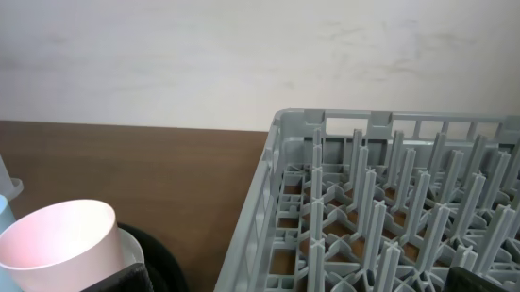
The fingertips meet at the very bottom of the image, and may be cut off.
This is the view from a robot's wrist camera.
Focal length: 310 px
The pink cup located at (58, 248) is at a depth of 10.2in.
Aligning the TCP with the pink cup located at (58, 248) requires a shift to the left.
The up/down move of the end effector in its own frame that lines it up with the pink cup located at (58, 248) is 3.9in down.
